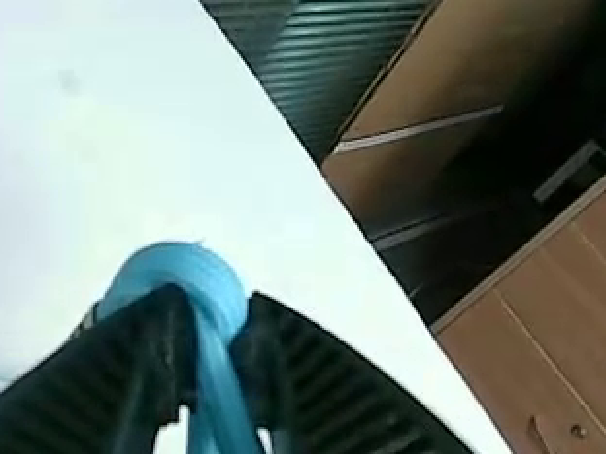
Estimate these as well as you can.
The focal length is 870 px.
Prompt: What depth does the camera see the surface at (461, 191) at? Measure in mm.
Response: 1900 mm

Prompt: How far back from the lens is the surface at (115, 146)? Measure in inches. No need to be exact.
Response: 22 in

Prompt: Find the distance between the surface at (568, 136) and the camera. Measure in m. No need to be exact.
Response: 1.82 m

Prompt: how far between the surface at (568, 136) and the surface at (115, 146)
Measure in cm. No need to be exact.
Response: 144 cm

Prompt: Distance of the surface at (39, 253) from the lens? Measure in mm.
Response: 476 mm

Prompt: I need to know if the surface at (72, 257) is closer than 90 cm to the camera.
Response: yes

